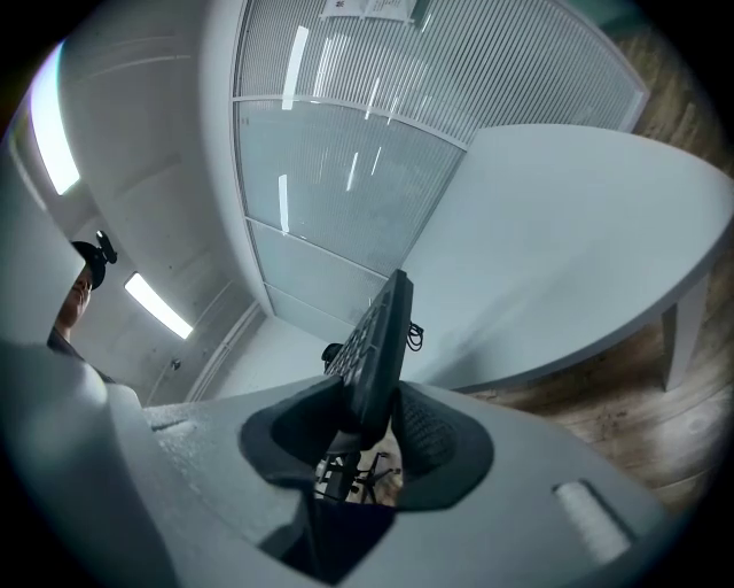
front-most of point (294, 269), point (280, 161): point (280, 161)
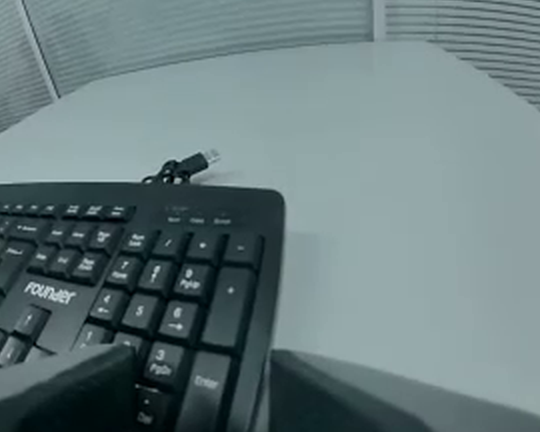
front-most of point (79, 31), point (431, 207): point (431, 207)
